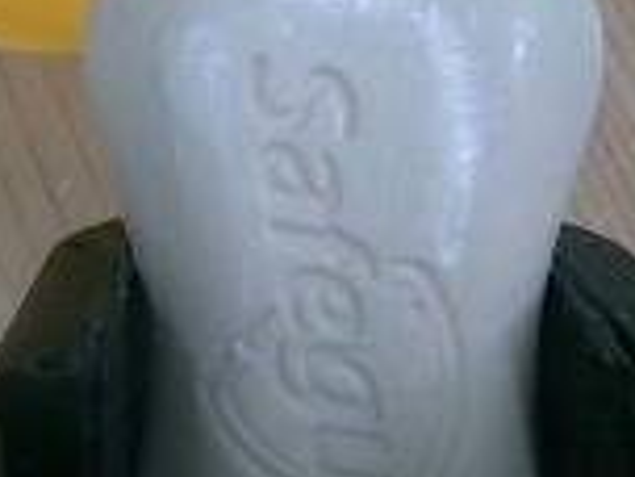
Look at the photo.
Q: Can you estimate how far the surface at (14, 110) is from the surface at (60, 18)?
A: 21 millimetres
Q: Given 100 millimetres, is the surface at (628, 119) nearer the camera than that? Return a boolean.
A: false
Q: What's the camera's distance to the surface at (106, 286)?
A: 81 millimetres
Q: For this image, determine the depth of the surface at (127, 269).
A: 86 millimetres
